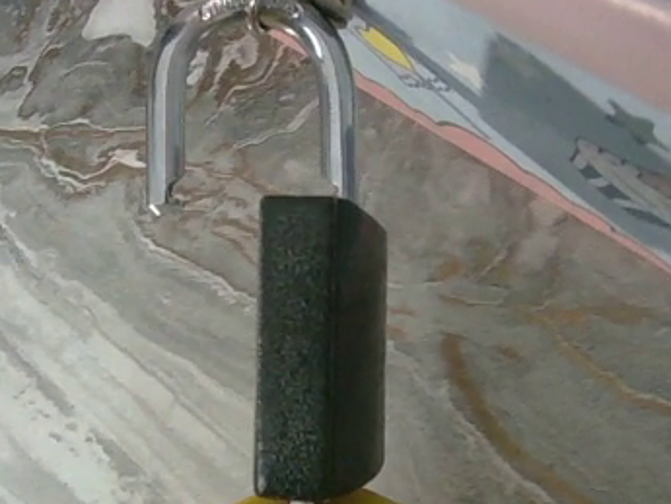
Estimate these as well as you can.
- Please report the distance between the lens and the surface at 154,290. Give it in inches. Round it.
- 6 in
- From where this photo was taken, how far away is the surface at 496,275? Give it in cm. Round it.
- 12 cm
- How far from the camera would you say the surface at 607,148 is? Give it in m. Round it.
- 0.08 m
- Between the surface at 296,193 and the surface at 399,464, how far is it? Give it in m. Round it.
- 0.05 m
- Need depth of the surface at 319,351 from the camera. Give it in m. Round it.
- 0.08 m
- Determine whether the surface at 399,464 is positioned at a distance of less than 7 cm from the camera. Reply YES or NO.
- NO
